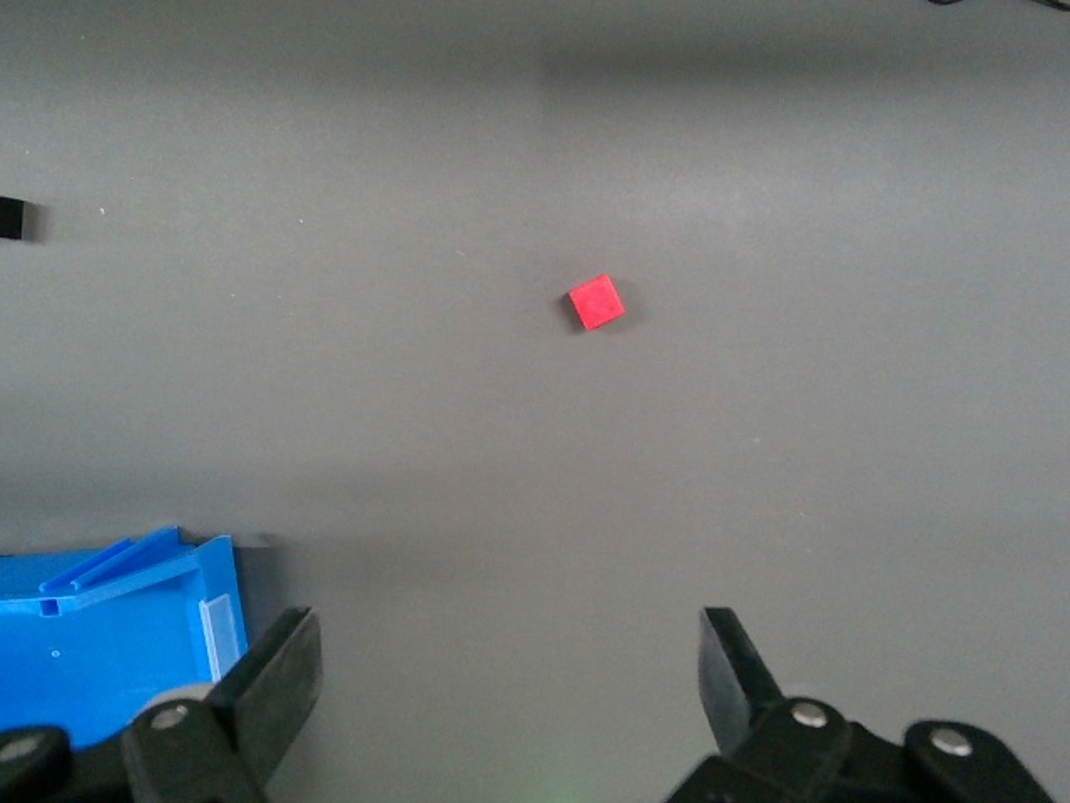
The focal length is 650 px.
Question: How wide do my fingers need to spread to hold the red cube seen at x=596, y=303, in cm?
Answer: I'd say 3.6 centimetres.

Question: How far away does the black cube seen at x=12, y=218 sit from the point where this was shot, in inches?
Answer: The black cube seen at x=12, y=218 sits about 22.3 inches away.

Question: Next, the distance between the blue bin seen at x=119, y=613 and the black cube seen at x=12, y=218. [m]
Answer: Just about 0.378 metres.

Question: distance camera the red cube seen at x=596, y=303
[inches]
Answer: 21.3 inches, roughly.

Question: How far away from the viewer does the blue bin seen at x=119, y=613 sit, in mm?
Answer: Estimated at 628 millimetres.

